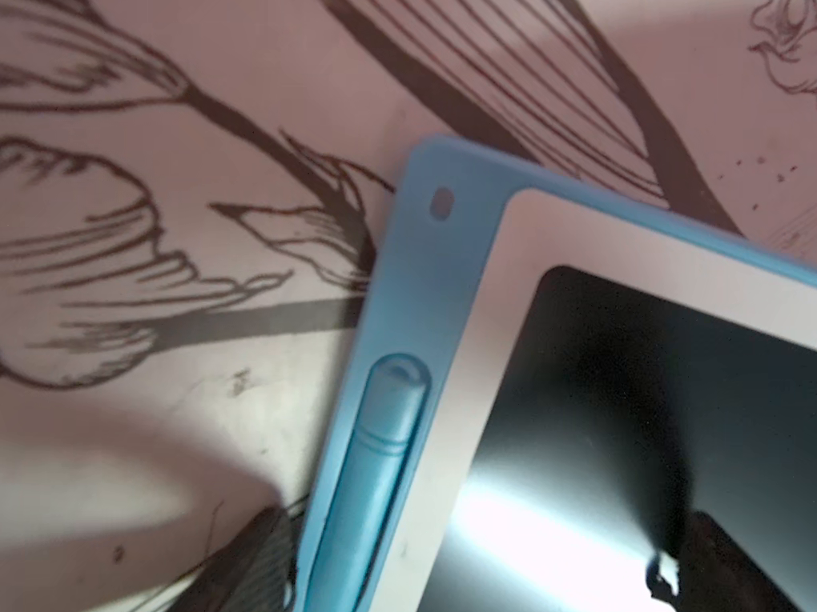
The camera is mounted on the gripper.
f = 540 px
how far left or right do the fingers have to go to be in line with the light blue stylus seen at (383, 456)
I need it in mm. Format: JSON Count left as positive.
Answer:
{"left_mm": 16}
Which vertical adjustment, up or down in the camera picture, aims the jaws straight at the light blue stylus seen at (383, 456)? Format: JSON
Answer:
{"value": "up"}
